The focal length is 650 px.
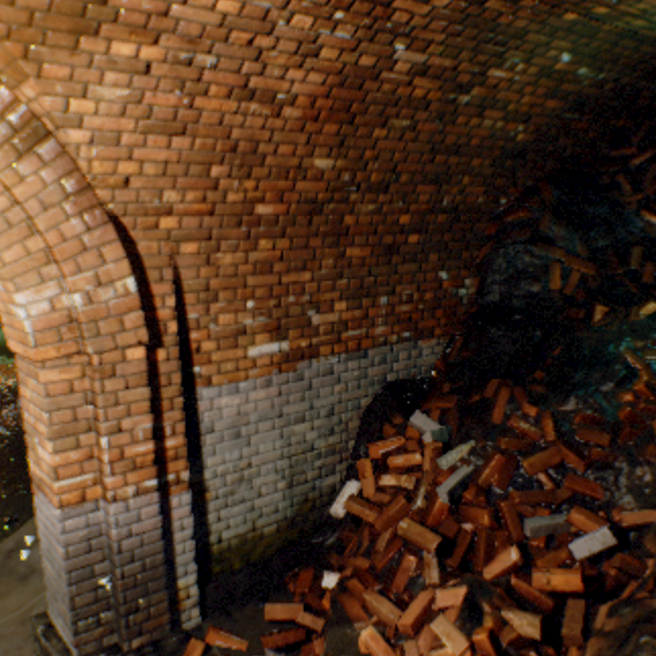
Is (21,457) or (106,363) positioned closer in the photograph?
(106,363)

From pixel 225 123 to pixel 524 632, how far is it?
3735 millimetres

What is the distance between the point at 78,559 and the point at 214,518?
1095mm

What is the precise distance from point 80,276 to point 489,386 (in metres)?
3.11

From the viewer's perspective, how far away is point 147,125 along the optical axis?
13.1 ft

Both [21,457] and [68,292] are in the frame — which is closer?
[68,292]

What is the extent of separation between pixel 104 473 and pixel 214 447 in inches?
37.9

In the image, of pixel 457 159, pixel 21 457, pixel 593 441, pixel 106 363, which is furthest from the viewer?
pixel 21 457

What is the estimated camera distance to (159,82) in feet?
12.5

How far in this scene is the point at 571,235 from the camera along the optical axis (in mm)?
6345

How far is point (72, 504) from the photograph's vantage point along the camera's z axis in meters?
4.34

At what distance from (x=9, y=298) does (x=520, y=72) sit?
402cm

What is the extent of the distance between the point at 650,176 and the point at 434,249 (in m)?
2.27

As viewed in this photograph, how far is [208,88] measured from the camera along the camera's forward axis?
400 centimetres

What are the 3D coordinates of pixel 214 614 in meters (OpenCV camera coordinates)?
(-0.89, 2.28, 5.08)

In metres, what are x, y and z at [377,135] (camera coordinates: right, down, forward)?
(0.39, -1.44, 5.01)

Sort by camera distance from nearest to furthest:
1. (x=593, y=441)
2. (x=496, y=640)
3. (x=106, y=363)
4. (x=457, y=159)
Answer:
(x=496, y=640) → (x=106, y=363) → (x=593, y=441) → (x=457, y=159)

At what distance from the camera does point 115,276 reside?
4.19m

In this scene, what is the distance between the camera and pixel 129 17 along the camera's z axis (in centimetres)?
341

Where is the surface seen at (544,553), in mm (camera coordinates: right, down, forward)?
(1543, 1606, 4495)

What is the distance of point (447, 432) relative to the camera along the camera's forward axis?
16.9 ft

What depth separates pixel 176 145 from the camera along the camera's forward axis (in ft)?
13.7

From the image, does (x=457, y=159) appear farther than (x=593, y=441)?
Yes
